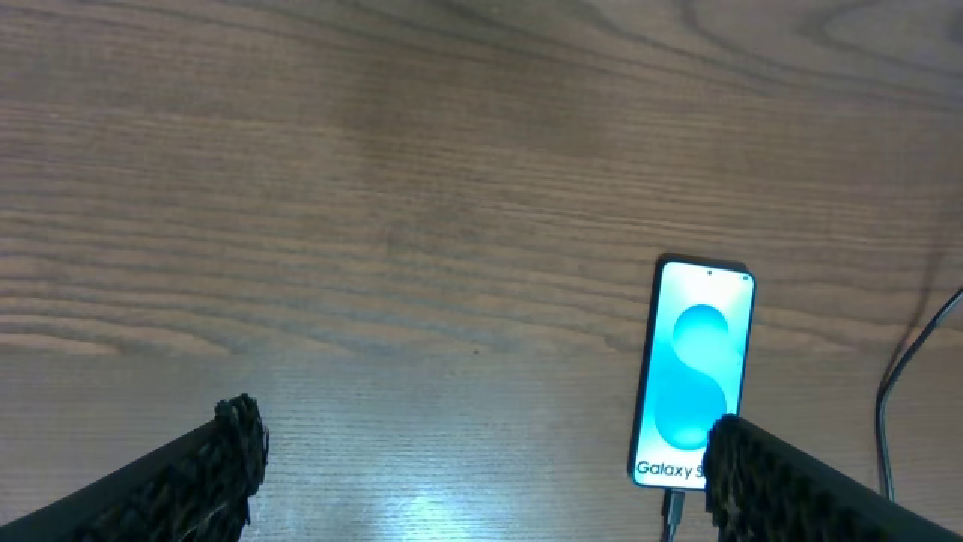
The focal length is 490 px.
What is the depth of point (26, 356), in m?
0.275
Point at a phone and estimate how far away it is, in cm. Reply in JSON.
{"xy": [703, 288], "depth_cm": 34.2}
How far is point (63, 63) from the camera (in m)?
0.279
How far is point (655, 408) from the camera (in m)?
0.336
